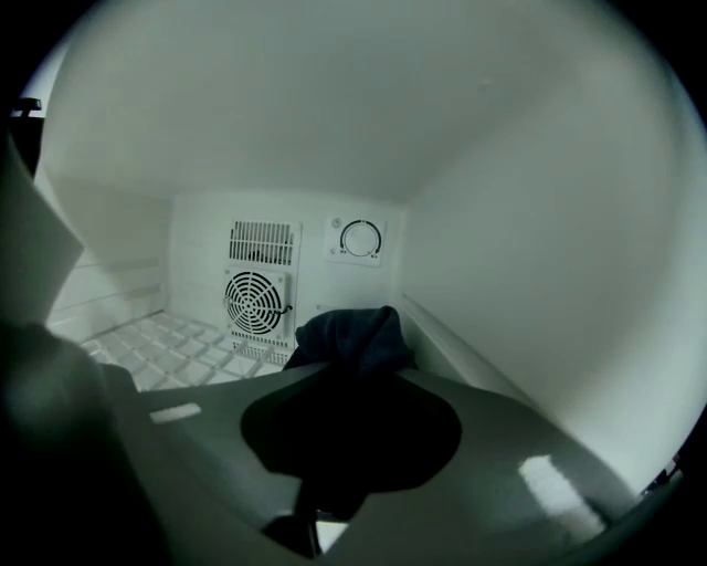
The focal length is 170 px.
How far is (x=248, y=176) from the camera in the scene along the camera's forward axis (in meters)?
0.134

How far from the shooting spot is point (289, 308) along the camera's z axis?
19.2 cm

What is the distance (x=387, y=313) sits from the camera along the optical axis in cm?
11.3

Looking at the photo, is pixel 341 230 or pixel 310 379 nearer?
pixel 310 379

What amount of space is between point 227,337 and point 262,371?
0.074 m

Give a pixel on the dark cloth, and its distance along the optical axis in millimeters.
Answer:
[354,336], 101 millimeters

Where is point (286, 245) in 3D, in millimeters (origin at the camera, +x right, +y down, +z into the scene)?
(-84, -39, 182)

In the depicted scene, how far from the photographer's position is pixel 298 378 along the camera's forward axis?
2.74 inches

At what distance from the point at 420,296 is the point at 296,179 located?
0.518 feet

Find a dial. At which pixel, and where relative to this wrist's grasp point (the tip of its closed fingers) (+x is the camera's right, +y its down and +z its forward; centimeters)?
(360, 238), offset (0.9, -10.0, 7.6)

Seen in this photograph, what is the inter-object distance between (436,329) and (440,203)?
90 mm

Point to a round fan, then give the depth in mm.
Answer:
(255, 303), 181 mm

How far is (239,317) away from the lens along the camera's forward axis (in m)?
0.185

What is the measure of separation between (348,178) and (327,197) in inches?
1.76

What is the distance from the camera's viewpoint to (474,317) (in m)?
0.070

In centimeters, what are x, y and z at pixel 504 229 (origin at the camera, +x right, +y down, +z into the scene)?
(6.1, -2.1, 5.6)

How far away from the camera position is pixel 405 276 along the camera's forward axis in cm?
16.9

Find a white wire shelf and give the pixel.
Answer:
[155, 343]

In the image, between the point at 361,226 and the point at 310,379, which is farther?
the point at 361,226

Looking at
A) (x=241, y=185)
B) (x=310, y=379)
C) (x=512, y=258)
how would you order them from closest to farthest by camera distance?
(x=512, y=258), (x=310, y=379), (x=241, y=185)

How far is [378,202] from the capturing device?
0.171 m
